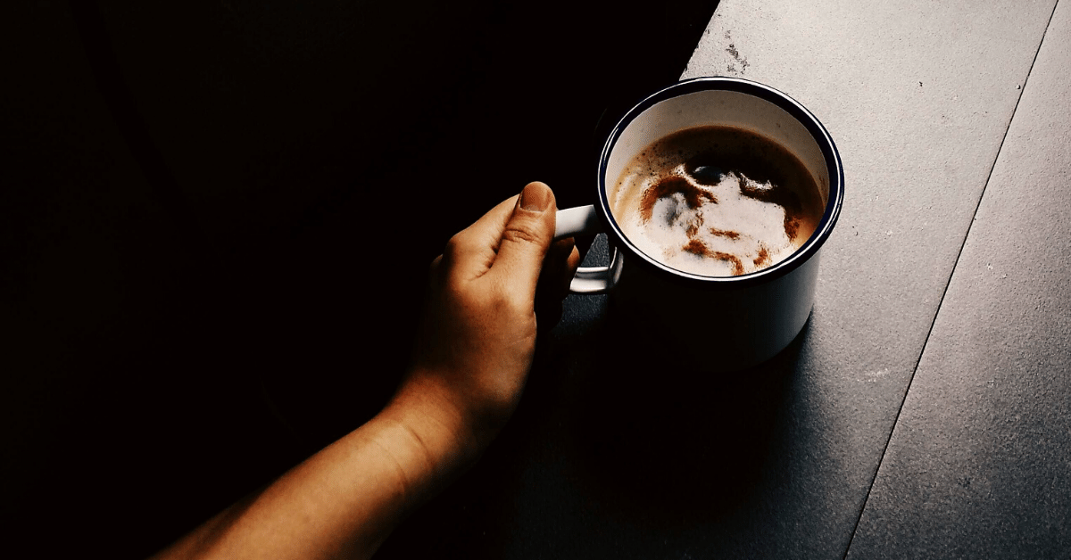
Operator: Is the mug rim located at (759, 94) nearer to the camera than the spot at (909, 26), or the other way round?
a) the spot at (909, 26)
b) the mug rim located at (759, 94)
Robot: b)
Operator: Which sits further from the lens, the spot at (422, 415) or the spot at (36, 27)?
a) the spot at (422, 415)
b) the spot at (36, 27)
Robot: a)
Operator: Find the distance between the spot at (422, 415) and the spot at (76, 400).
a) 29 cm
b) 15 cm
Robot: b)
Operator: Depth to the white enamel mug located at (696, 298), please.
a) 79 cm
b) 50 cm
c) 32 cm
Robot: c)
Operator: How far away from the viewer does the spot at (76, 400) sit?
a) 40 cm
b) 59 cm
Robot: a)
